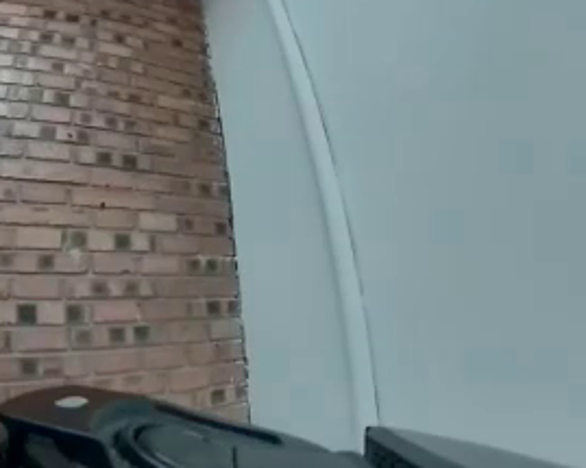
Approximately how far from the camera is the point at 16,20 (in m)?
0.69

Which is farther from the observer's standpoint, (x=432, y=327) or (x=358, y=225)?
(x=358, y=225)

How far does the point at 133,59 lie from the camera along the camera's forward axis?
930mm

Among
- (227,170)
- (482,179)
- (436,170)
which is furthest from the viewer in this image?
(227,170)

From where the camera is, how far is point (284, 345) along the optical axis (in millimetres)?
768

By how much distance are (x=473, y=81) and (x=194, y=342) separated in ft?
2.61

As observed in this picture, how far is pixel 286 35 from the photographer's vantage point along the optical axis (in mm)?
803

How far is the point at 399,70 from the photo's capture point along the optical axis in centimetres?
59.1

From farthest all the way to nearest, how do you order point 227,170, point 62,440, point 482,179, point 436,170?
point 227,170
point 436,170
point 482,179
point 62,440

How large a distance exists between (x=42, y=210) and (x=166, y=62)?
0.68m

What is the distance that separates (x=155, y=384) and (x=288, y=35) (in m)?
0.93

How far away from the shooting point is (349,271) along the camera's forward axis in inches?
24.78

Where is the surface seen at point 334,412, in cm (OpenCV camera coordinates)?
(9.9, 35.8, 63.1)

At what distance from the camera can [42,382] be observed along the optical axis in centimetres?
51.8

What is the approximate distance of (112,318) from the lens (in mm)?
666

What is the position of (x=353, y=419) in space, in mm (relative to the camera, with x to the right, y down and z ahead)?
(132, 347, 590)

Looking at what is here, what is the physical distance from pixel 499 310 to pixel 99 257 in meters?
0.79

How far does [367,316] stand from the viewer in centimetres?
60.8

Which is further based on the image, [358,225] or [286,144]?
[286,144]

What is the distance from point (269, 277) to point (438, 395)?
1.557 feet

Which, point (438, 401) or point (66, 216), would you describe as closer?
point (438, 401)

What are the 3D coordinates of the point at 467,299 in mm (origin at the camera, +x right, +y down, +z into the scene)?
(261, 90, 484)

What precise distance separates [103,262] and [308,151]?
21.59 inches
